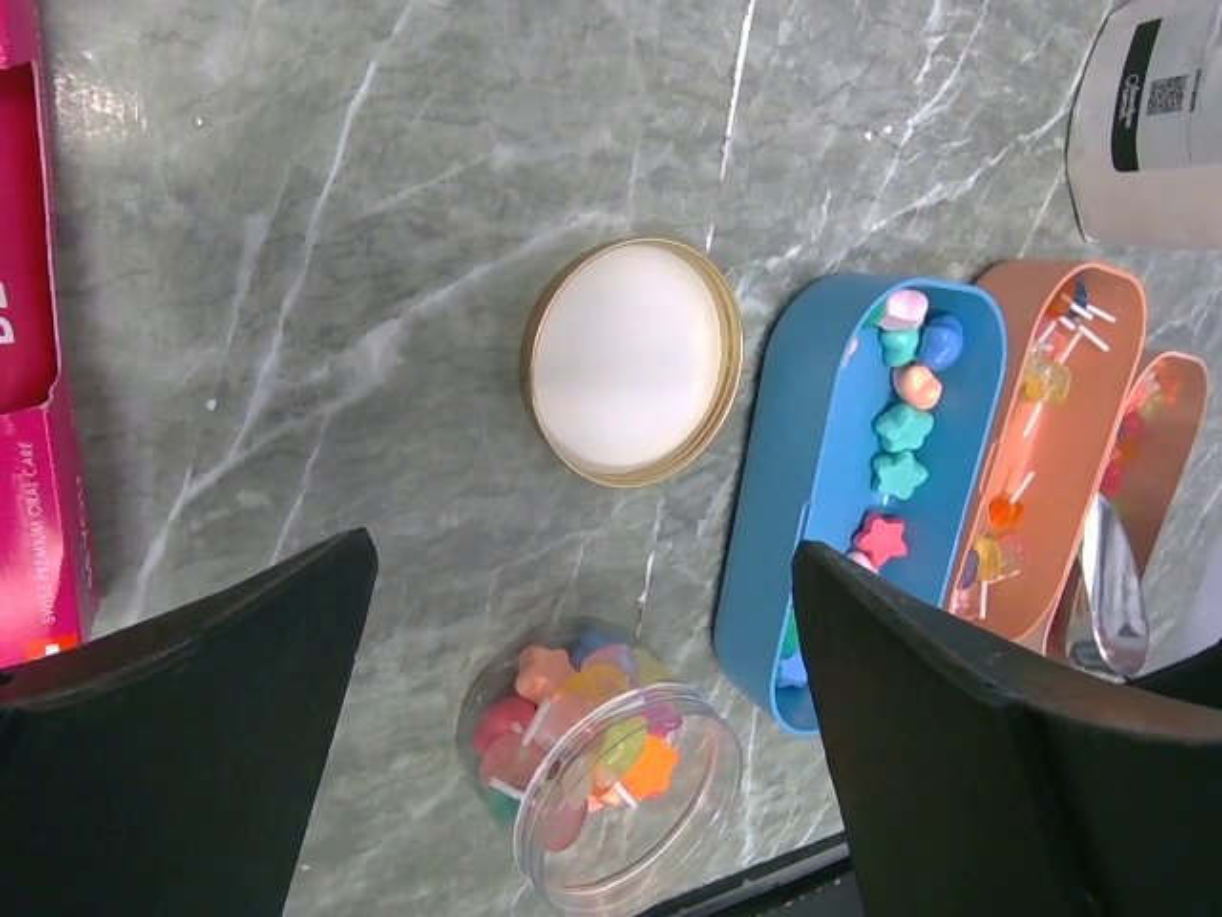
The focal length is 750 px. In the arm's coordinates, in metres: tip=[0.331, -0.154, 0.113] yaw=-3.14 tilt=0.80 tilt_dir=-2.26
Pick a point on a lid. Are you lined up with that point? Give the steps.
Lid: pixel (634, 335)
Spot straight below the gripper: (414, 439)
Offset right in the picture ≈ 0.078 m
Offset up in the picture ≈ 0.028 m
Picture right, in the arm's axes = (cos(yaw), sin(yaw)) = (cos(-3.14), sin(-3.14)) = (-1.000, -0.002)
Picture up, in the arm's axes = (-sin(yaw), cos(yaw)) = (0.002, -1.000)
Move = offset right * picture right + offset up * picture up = 0.078 * (-1.000, -0.002) + 0.028 * (0.002, -1.000) = (-0.078, -0.028) m
New position = tip + move = (0.331, -0.154) + (-0.078, -0.028) = (0.253, -0.182) m
Distance to move = sqrt((-0.078)^2 + (-0.028)^2) = 0.083 m
Lined up (within 0.02 m)? 0.083 >= 0.02, so no
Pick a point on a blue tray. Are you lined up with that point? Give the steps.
Blue tray: pixel (825, 386)
Spot straight below the gripper: (414, 439)
Offset right in the picture ≈ 0.133 m
Offset up in the picture ≈ 0.011 m
Picture right, in the arm's axes = (cos(yaw), sin(yaw)) = (cos(-3.14), sin(-3.14)) = (-1.000, -0.002)
Picture up, in the arm's axes = (-sin(yaw), cos(yaw)) = (0.002, -1.000)
Move = offset right * picture right + offset up * picture up = 0.133 * (-1.000, -0.002) + 0.011 * (0.002, -1.000) = (-0.133, -0.011) m
New position = tip + move = (0.331, -0.154) + (-0.133, -0.011) = (0.198, -0.165) m
Distance to move = sqrt((-0.133)^2 + (-0.011)^2) = 0.133 m
Lined up (within 0.02 m)? 0.133 >= 0.02, so no
